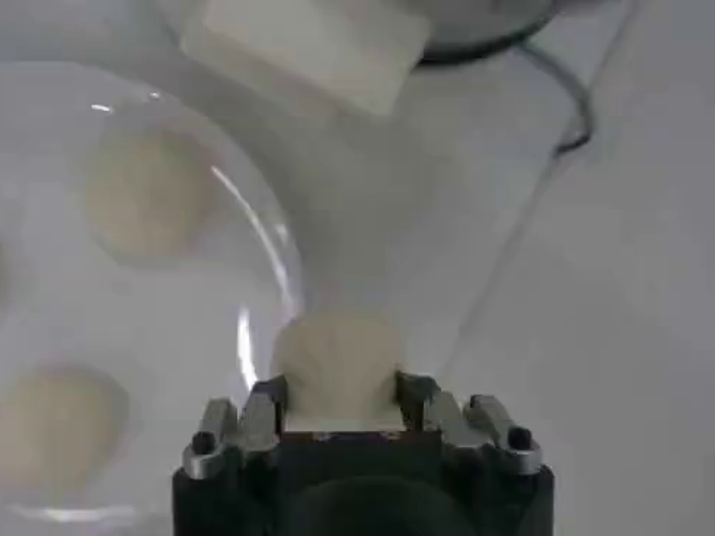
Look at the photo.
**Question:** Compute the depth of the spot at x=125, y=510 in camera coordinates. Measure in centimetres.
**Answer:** 33.8 centimetres

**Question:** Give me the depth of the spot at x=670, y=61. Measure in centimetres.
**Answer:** 51.8 centimetres

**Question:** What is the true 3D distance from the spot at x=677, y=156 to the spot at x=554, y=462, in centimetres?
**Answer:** 35.3 centimetres

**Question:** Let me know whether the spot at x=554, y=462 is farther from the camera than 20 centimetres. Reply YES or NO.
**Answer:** YES

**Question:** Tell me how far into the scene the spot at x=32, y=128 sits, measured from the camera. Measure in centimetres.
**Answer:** 28.8 centimetres

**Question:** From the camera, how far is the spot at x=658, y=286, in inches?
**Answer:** 21.4 inches

